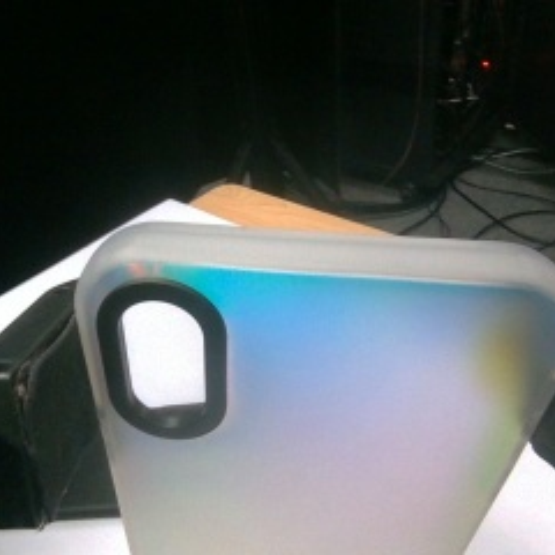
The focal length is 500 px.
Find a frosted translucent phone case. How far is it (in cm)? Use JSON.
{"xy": [391, 341], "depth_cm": 6.8}
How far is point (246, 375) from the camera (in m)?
0.072
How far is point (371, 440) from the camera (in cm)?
7.8
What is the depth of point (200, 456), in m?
0.081
